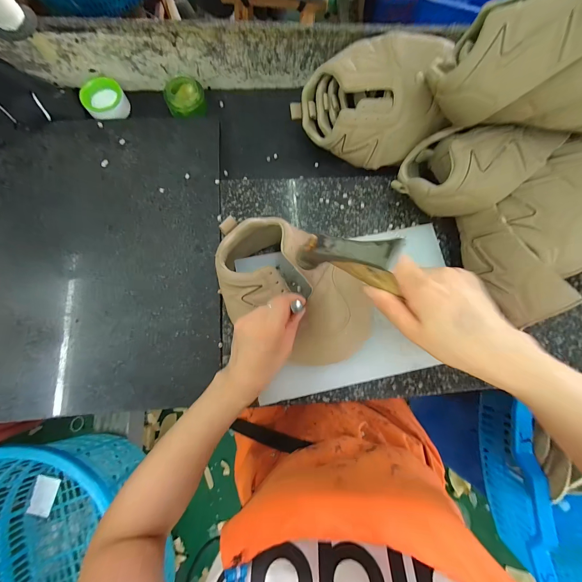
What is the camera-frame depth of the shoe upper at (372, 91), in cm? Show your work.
Opposite edges: (291, 118), (446, 119)
Real size across the view ≈ 24.1 cm
Apparent size = √((446 − 291)² + (119 − 118)²) = 155 px
Focal length ≈ 270 px
Distance = focal length × real size ÷ apparent size = 270 × 24.1 ÷ 155 = 42.0 cm
